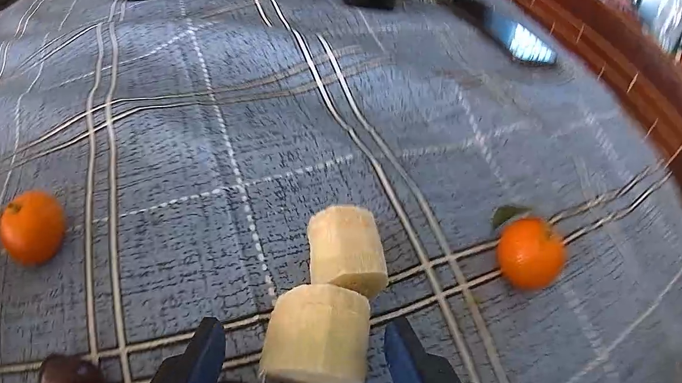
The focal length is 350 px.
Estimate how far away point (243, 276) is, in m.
0.149
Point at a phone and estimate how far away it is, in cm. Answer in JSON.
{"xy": [522, 45], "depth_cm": 28.6}
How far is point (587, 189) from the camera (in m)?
0.190
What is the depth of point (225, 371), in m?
0.128
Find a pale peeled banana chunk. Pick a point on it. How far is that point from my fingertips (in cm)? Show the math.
Where the fingertips would meet: pixel (305, 324), depth ≈ 13.1 cm
Pale peeled banana chunk: pixel (318, 333), depth ≈ 10.7 cm
Forward = object depth − fingertip depth = 10.7 − 13.1 = -2.4 cm
Right of the fingertips ≈ 0.4 cm
Down from the fingertips ≈ -0.3 cm
Straight-line distance = √(forward² + right² + down²) = √((-2.4)² + 0.4² + (-0.3)²) = 2.5 cm
